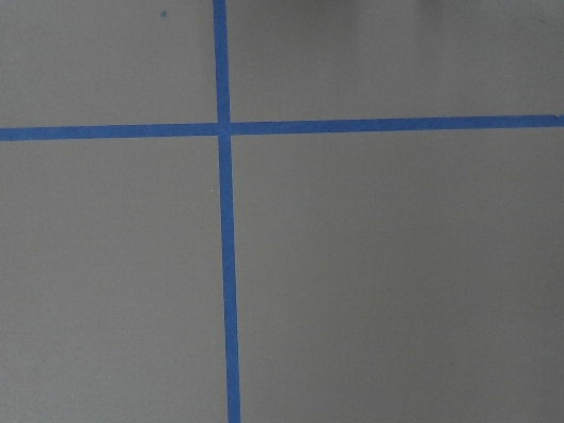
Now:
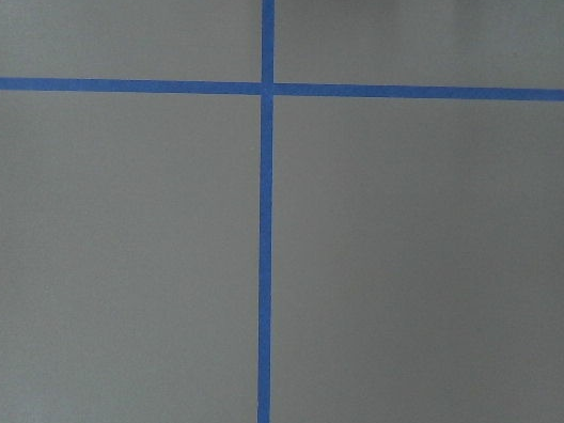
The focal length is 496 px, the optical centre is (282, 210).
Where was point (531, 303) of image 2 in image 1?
[504, 337]
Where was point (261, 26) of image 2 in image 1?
[214, 64]
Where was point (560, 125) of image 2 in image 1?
[529, 153]
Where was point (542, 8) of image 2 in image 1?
[507, 30]
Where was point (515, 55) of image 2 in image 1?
[480, 81]
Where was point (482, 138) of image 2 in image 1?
[448, 170]
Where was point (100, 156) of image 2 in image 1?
[55, 207]
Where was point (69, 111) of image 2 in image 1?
[21, 162]
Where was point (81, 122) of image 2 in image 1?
[33, 172]
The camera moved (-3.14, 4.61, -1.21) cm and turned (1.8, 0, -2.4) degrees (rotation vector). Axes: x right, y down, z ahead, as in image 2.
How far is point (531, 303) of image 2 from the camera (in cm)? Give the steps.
Same point in image 1: (504, 337)
Lens distortion: small
Corrected for the turn = (504, 337) rotated by (-1.8, 0, 2.4) degrees = (500, 363)
Disparity in y = 363 - 303 = 60 px
Pixels from centre = 363 - 210 = 153 px
Depth = (focal length × move down - pixels from centre × move ahead) / disparity = (496 × 4.61 - 153 × (-1.21)) / 60 = (2286.56 - (-185.13)) / 60 = 2471.69 / 60 = 41.2 cm
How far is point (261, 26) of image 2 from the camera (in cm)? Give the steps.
Same point in image 1: (214, 64)
Lens distortion: small
Corrected for the turn = (214, 64) rotated by (-1.8, 0, 2.4) degrees = (220, 78)
Disparity in y = 78 - 26 = 52 px
Pixels from centre = 78 - 210 = -132 px
Depth = (focal length × move down - pixels from centre × move ahead) / disparity = (496 × 4.61 - (-132) × (-1.21)) / 52 = (2286.56 - 159.72) / 52 = 2126.84 / 52 = 40.9 cm
